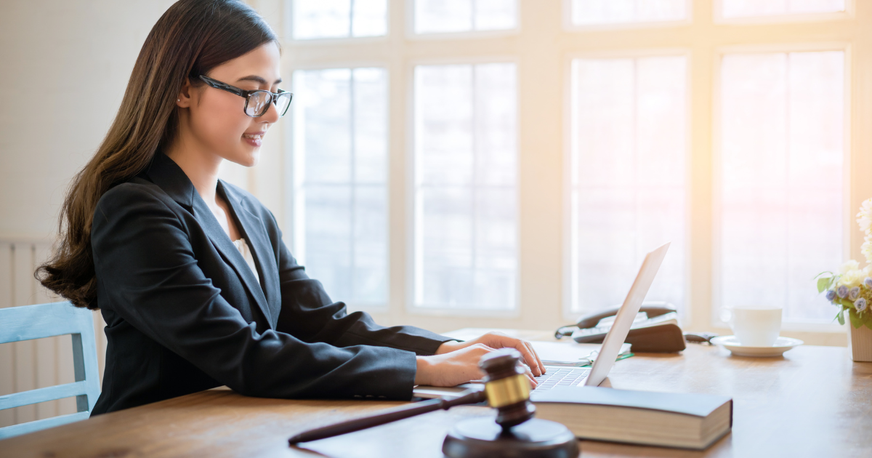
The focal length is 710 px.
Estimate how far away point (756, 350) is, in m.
1.67
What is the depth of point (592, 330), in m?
1.79
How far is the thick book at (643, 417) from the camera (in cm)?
90.7
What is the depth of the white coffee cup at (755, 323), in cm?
169.9
